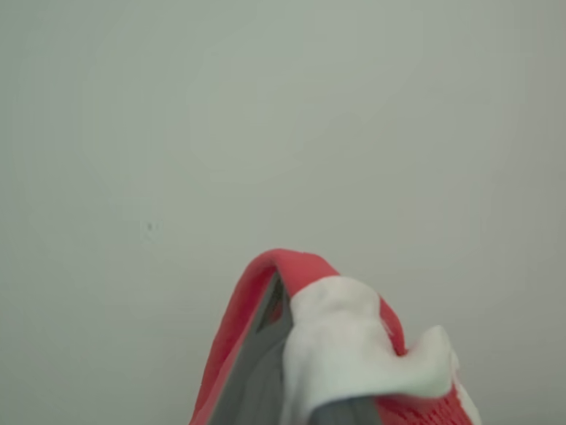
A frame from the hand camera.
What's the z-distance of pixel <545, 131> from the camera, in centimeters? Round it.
Around 46 cm.
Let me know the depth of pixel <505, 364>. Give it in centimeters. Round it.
Around 52 cm.
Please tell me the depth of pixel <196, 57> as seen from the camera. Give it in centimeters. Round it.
Around 46 cm.
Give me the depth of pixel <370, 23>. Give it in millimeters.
Around 450 mm.
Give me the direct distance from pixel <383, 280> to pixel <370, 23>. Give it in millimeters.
Around 331 mm.
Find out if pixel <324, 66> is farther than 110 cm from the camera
No.
